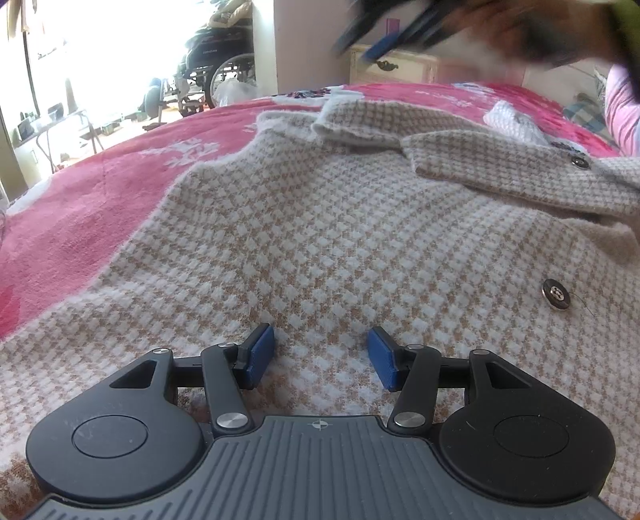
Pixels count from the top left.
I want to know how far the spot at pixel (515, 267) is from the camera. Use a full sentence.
The spot at pixel (515, 267) lies at roughly 17.3 cm from the camera.
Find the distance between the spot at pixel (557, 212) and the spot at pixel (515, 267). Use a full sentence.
distance from the spot at pixel (557, 212) to the spot at pixel (515, 267) is roughly 14.7 cm
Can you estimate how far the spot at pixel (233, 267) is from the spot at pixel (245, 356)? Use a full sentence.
The straight-line distance between the spot at pixel (245, 356) and the spot at pixel (233, 267) is 8.4 cm.
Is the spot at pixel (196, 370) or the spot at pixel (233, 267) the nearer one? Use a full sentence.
Of the spot at pixel (196, 370) and the spot at pixel (233, 267), the camera is closer to the spot at pixel (196, 370).
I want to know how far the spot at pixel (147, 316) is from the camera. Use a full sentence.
In camera coordinates, the spot at pixel (147, 316) has a depth of 14.9 cm.
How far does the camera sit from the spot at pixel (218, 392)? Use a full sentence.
The range from the camera to the spot at pixel (218, 392) is 7.2 cm.
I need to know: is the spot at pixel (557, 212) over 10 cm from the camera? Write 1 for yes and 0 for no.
1
